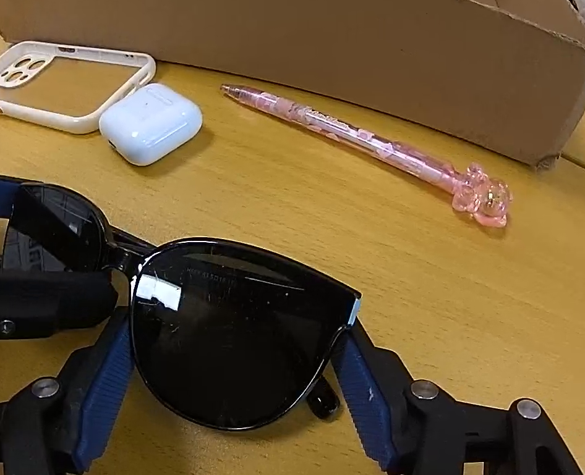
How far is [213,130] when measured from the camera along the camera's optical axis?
0.18 metres

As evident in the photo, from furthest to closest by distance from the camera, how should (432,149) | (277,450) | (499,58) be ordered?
(432,149) > (499,58) > (277,450)

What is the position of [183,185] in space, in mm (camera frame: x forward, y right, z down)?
(160, -47, -23)

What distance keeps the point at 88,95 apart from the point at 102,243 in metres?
0.14

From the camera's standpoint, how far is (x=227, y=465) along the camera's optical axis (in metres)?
0.10

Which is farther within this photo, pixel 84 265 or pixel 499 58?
pixel 499 58

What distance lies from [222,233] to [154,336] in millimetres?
58

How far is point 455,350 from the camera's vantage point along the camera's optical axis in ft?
0.41

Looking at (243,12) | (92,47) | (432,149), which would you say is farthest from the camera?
(92,47)

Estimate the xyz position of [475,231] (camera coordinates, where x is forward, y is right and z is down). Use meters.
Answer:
(0.157, 0.083, -0.002)

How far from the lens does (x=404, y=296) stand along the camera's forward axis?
138 millimetres

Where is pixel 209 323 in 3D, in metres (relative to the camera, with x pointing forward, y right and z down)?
(0.101, -0.022, 0.024)

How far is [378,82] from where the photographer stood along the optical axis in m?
0.18

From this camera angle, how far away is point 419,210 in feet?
0.53

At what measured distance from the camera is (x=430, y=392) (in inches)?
3.08

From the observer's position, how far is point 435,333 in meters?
0.13

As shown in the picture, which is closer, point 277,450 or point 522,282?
point 277,450

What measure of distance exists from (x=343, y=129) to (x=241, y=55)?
73 mm

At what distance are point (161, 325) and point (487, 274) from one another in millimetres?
127

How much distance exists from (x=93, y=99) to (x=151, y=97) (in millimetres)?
60

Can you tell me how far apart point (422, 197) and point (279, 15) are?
0.11 metres

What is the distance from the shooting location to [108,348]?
0.273 feet

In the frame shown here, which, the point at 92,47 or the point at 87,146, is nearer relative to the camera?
the point at 87,146
